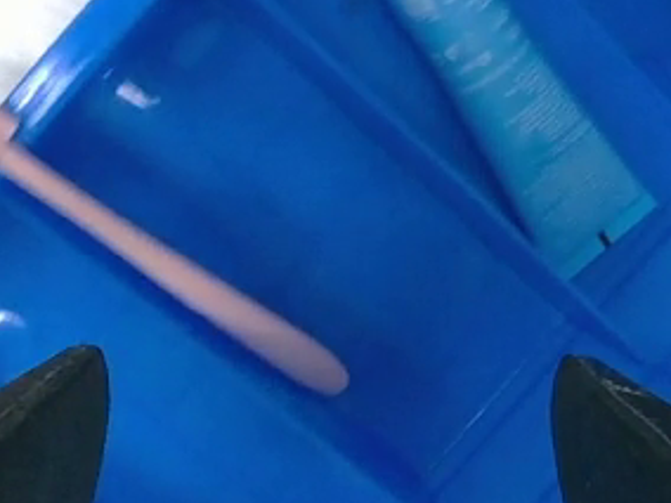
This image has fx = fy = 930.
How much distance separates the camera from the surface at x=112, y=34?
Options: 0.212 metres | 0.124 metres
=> 0.212 metres
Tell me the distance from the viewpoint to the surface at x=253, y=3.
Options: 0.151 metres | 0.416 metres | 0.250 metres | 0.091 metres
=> 0.250 metres
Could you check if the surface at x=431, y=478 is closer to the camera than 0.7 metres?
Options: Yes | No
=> Yes
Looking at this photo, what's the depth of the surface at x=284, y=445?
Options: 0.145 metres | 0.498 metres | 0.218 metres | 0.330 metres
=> 0.330 metres
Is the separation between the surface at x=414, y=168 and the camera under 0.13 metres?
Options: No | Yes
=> No
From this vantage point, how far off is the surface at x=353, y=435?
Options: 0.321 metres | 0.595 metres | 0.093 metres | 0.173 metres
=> 0.321 metres
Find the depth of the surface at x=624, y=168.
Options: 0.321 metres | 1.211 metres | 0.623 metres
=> 0.321 metres
